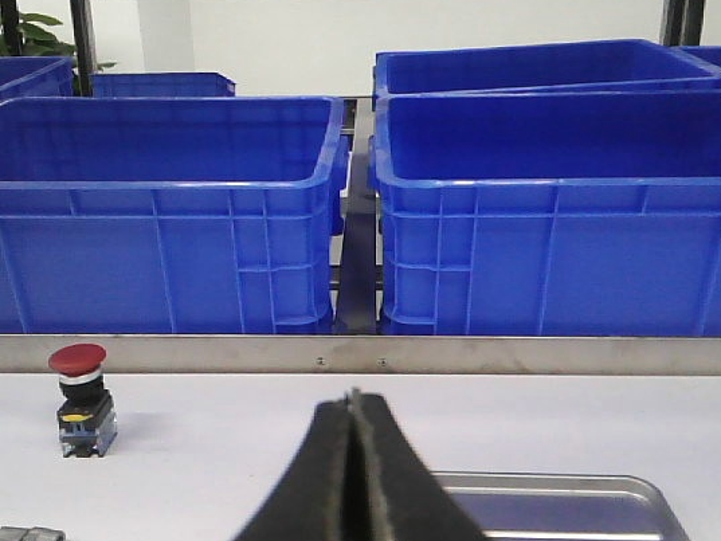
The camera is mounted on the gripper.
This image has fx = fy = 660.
Operator: Of the surface at 592,502 and the surface at 616,62, which has the smaller depth?
(a) the surface at 616,62
(b) the surface at 592,502
Robot: b
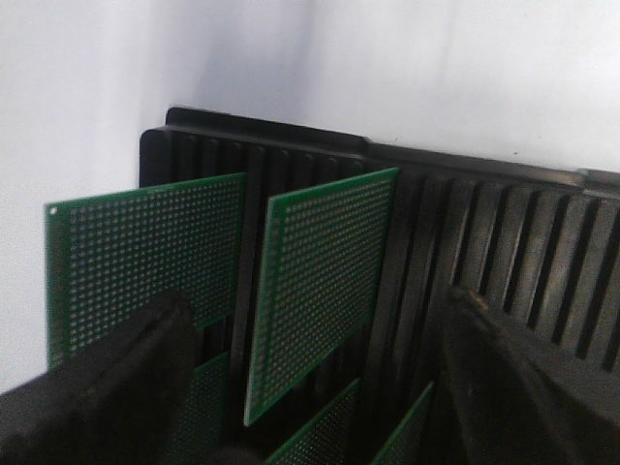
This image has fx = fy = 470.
Operator: Of the surface at 222,337 and the surface at 78,322, which has the smaller depth?
(a) the surface at 78,322
(b) the surface at 222,337
Robot: a
